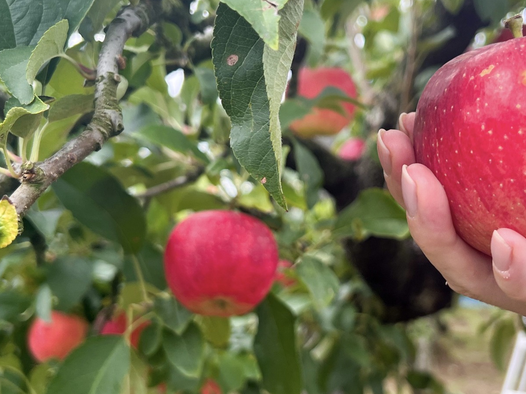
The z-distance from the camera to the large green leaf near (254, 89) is 23.7 cm.
